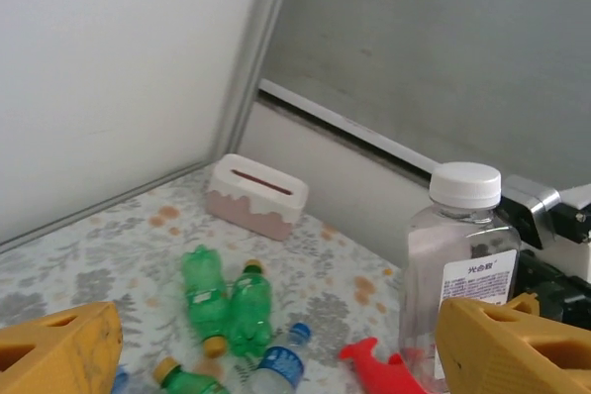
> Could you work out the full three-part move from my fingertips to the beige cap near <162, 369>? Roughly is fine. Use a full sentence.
I can touch the beige cap near <162, 369> with my fingertips by moving 13 cm left, 32 cm down and 23 cm forward.
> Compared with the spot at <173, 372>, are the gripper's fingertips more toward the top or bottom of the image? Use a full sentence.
The gripper's fingertips are closer to the top edge than the spot at <173, 372>.
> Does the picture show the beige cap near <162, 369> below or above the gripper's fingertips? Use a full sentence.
In the picture, the beige cap near <162, 369> is below the gripper's fingertips.
